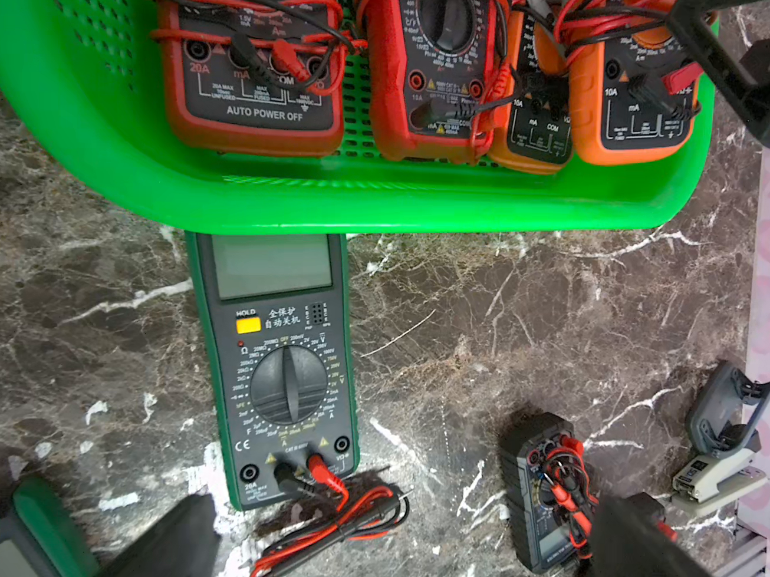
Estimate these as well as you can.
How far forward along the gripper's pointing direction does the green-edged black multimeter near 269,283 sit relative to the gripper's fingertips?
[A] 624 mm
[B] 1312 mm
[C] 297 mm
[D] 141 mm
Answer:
D
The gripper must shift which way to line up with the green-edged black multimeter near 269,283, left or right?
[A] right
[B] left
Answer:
B
